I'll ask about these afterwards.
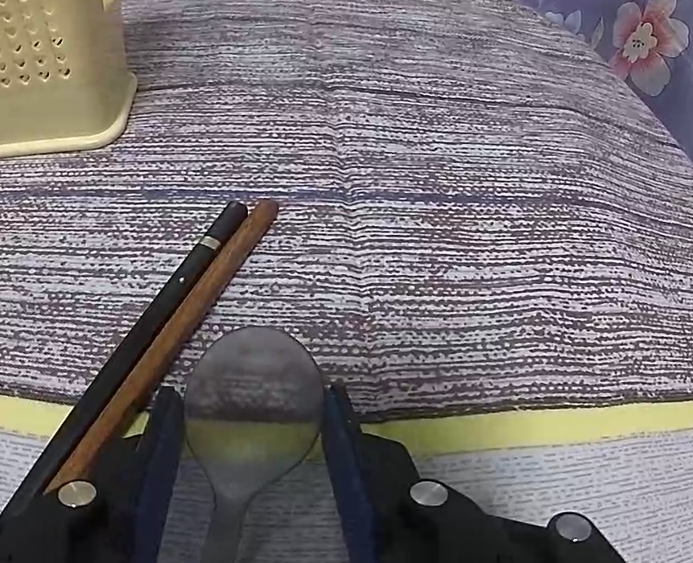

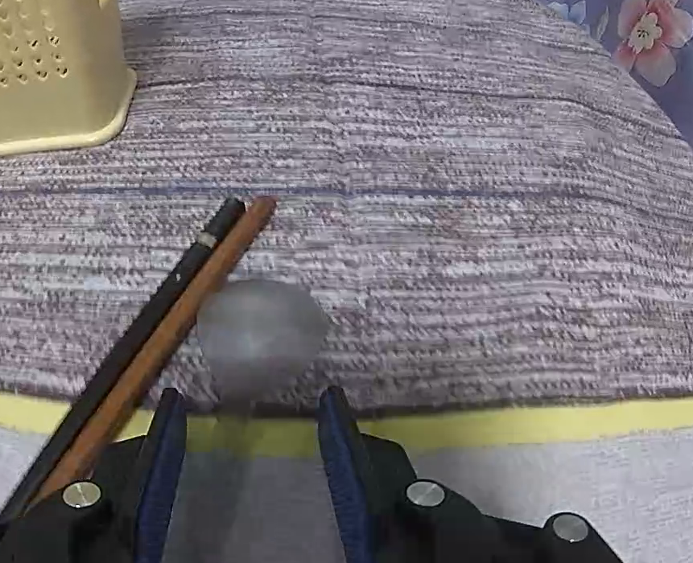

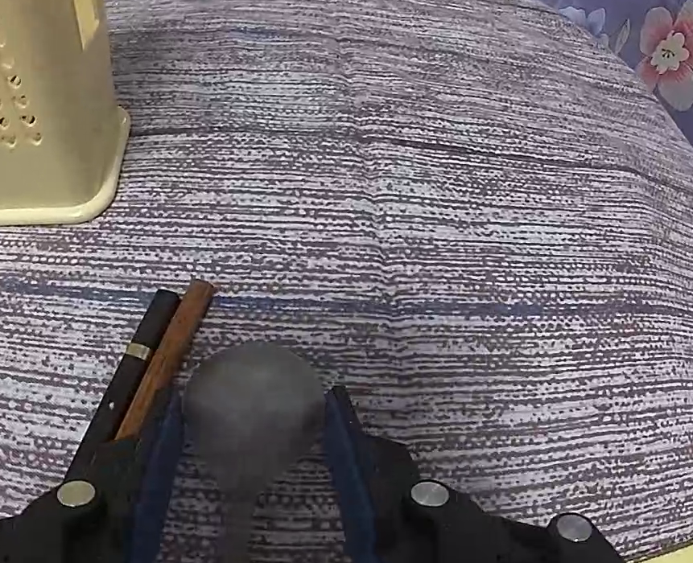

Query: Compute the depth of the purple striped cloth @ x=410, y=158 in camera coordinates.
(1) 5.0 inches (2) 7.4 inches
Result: 2
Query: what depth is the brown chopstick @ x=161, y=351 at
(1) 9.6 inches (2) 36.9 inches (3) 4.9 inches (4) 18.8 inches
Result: 3
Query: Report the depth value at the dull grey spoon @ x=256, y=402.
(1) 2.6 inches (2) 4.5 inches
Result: 2
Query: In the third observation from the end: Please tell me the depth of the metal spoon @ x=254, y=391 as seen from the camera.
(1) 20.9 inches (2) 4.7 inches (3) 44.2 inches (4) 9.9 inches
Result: 2
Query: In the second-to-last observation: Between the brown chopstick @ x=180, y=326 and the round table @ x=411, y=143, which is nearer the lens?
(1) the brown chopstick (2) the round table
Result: 1
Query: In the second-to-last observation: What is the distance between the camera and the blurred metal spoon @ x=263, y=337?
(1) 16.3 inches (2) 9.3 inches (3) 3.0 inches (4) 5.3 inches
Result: 4
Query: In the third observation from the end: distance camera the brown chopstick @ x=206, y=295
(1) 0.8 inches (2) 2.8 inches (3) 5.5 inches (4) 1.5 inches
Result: 3
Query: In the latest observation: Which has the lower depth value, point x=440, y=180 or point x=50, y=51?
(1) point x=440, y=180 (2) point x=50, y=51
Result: 2
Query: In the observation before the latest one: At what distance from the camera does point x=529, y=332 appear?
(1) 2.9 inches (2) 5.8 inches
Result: 2
